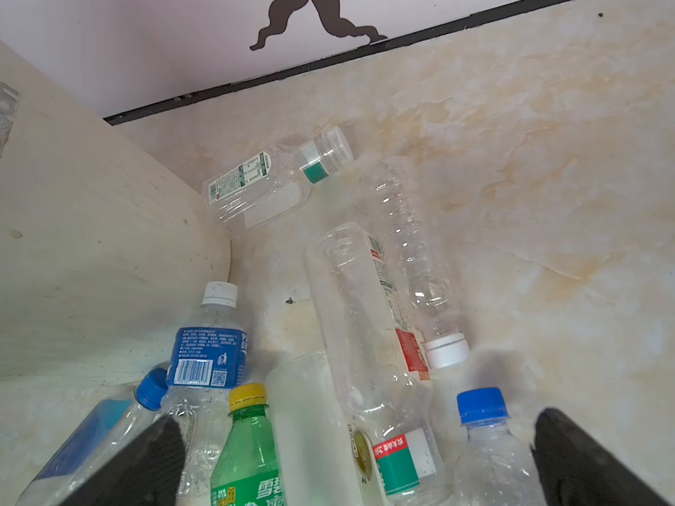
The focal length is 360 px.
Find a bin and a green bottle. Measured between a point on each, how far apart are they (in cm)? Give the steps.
Bin: pixel (21, 263), depth ≈ 24.0 cm
Green bottle: pixel (249, 477), depth ≈ 25.7 cm
Difference across the image ≈ 20.4 cm
Depth difference = 25.7 - 24.0 = 1.7 cm
Total distance = √(difference across the image² + depth difference²) = √(20.4² + 1.7²) = 20.5 cm
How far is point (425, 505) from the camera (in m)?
0.219
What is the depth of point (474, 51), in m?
0.391
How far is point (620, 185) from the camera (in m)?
0.284
